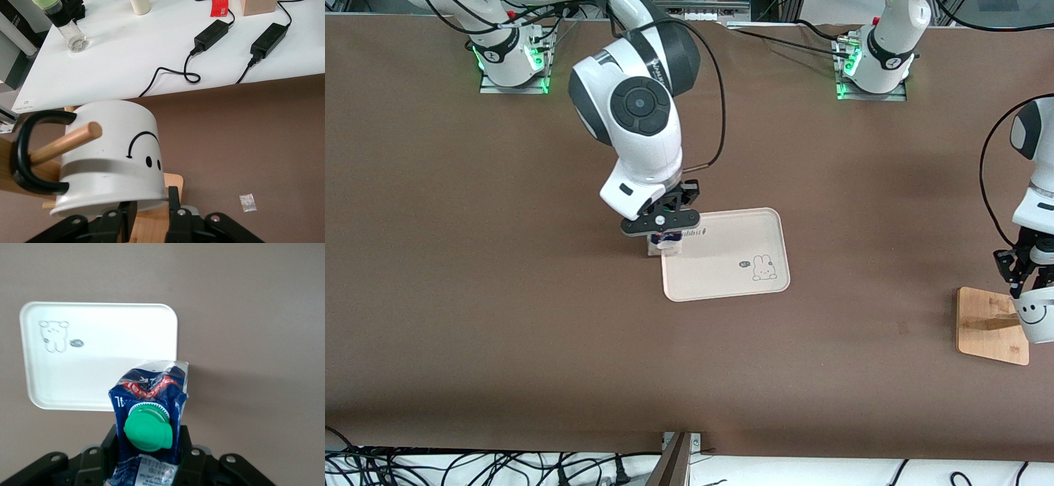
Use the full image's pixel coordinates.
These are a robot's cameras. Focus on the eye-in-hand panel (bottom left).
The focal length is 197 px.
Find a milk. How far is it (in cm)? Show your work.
Position in the image: (149, 415)
Opposite edges: (116, 422), (180, 423)
Size in the image = sqrt((180 - 116)^2 + (423 - 422)^2) = 64 px
True size ≈ 4.4 cm
Depth = focal length * true size / size in the image = 197 * 4.4 / 64 = 13.5 cm
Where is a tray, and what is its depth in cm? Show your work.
Position in the image: (101, 375)
Opposite edges: (23, 355), (176, 358)
Size in the image = sqrt((176 - 23)^2 + (358 - 355)^2) = 153 px
True size ≈ 32.2 cm
Depth = focal length * true size / size in the image = 197 * 32.2 / 153 = 41.5 cm
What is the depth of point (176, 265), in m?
0.38
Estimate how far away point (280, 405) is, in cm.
41.9
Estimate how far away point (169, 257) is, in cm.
37.2
